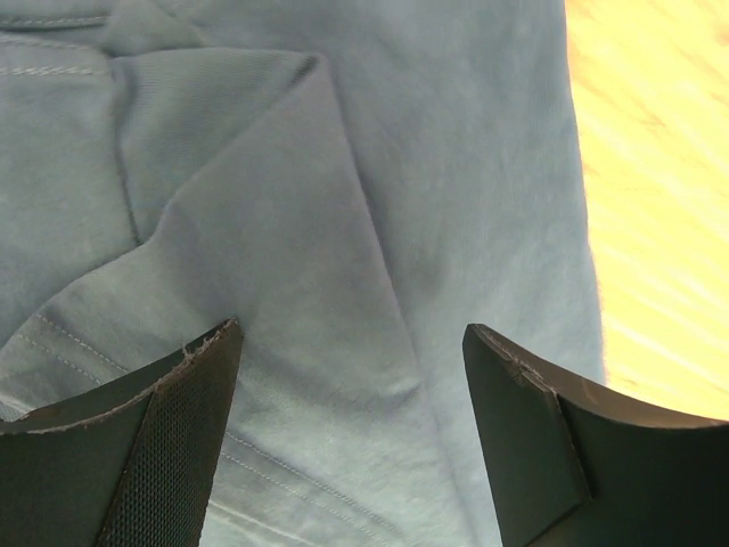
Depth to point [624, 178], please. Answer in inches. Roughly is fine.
I'd say 7 inches.
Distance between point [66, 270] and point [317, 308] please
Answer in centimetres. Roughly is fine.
Around 8 centimetres, point to point.
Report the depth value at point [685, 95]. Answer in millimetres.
178 millimetres, roughly.
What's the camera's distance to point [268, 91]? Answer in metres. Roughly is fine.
Roughly 0.13 metres from the viewpoint.
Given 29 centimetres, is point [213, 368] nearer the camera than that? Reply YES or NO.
YES
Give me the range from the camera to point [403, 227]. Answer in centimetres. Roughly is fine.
Point [403, 227] sits about 16 centimetres away.
